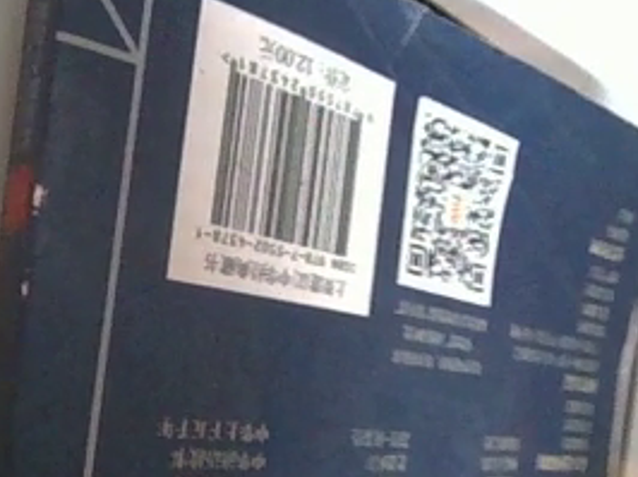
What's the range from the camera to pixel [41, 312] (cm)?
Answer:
roughly 8.7cm
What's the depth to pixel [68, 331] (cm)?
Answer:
roughly 8.9cm
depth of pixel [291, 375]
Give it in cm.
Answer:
roughly 11.2cm
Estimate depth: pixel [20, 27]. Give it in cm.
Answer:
roughly 10.1cm
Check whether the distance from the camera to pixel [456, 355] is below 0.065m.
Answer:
no
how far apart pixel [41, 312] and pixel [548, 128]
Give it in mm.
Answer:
roughly 94mm
